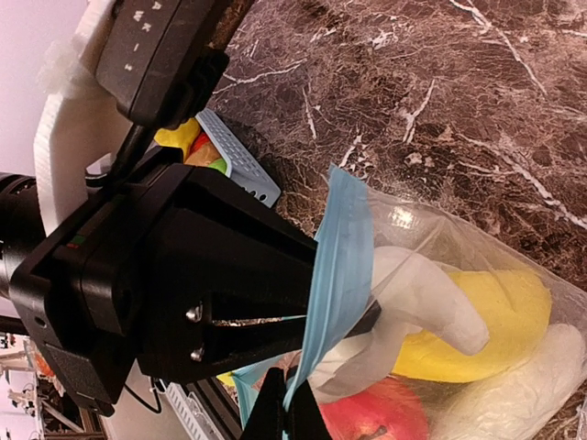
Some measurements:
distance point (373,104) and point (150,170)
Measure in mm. 251mm
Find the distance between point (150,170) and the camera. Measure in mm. 113mm
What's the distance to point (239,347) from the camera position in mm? 104mm
